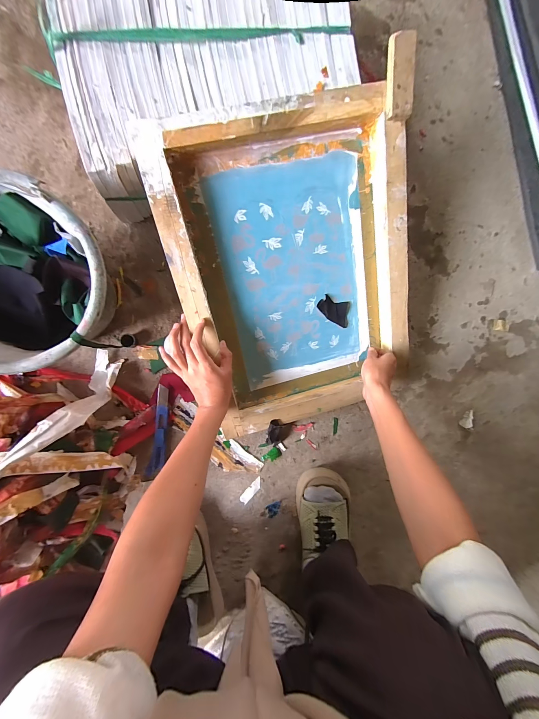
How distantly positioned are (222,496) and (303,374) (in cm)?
28.3

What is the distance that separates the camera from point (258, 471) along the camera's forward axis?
51.5cm

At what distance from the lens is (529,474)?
0.60m

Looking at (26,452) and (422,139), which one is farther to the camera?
(422,139)

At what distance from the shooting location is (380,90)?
0.36m

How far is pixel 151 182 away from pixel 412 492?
49.9 centimetres

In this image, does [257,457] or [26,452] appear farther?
[257,457]

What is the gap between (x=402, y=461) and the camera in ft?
1.08

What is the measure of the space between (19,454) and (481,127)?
1020mm

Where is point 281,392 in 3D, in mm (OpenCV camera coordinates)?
(22, 64, 510)

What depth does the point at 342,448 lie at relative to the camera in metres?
0.54

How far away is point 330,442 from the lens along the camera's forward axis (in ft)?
1.76

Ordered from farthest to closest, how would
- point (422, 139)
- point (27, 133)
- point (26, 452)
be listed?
1. point (422, 139)
2. point (27, 133)
3. point (26, 452)

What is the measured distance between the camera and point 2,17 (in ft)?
1.52

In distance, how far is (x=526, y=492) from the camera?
0.59 metres

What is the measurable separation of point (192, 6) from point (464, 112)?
22.31 inches

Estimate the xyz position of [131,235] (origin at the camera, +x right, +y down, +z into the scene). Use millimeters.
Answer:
(-254, -227, 484)

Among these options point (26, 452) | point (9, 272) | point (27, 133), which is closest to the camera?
point (26, 452)

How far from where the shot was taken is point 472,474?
1.892ft

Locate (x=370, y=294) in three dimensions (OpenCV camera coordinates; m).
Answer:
(0.183, -0.118, 0.480)

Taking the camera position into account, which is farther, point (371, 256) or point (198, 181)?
point (371, 256)

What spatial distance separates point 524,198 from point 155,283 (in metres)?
0.80

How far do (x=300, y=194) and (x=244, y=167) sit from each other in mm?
91
